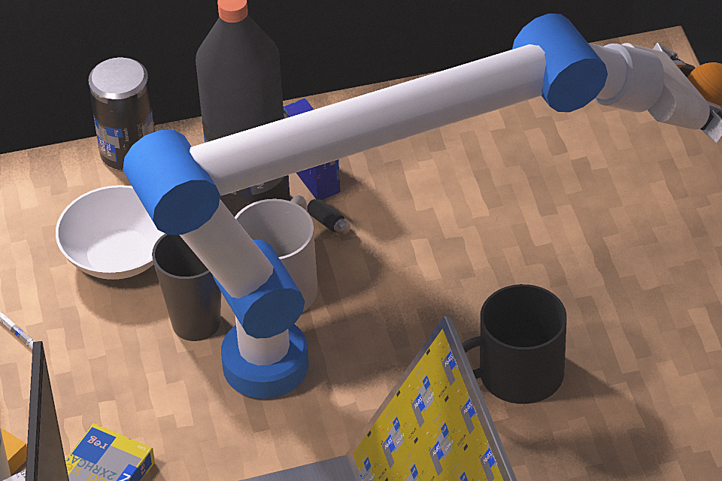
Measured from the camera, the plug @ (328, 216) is 2.77 m away.
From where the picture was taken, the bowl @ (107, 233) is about 2.79 m away.
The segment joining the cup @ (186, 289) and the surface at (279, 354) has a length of 0.12 m.
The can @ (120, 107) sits 2.78 m from the camera.
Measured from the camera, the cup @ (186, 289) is 2.61 m away.
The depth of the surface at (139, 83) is 2.78 m.
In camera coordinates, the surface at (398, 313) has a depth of 2.70 m.
